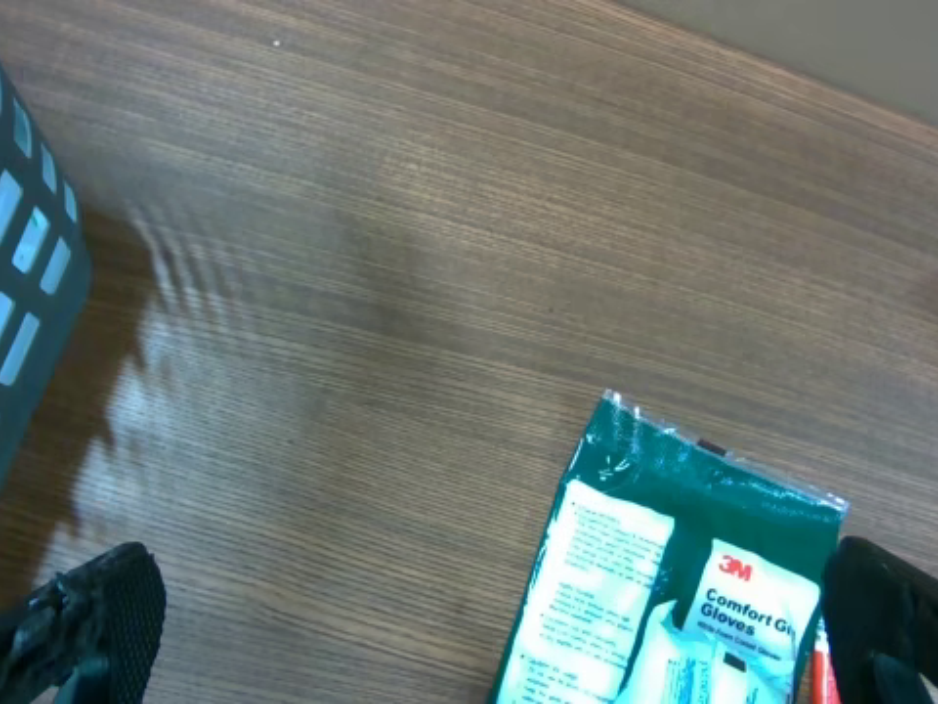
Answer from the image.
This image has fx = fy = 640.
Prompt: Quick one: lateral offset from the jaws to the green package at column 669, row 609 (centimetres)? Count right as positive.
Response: 7.8

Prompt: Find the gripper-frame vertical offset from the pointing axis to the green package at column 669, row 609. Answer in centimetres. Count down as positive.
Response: 15.3

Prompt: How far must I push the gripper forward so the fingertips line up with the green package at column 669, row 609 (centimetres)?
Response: 13.2

